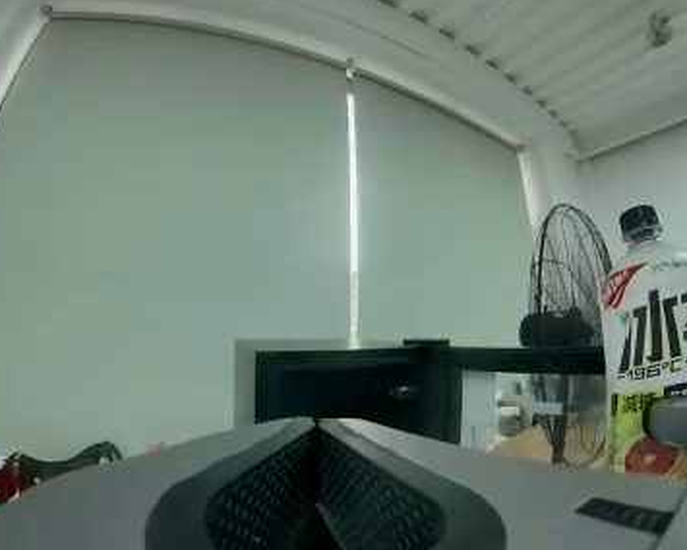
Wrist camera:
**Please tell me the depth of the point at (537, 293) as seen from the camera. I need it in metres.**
Roughly 0.589 metres from the viewpoint.

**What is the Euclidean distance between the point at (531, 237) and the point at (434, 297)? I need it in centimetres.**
Looks like 132.6 centimetres.

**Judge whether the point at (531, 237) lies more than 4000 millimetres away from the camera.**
no

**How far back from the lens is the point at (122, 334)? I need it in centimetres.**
Estimated at 93.3 centimetres.

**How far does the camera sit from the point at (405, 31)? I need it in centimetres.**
152.9 centimetres, roughly.

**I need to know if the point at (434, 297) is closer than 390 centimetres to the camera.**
yes

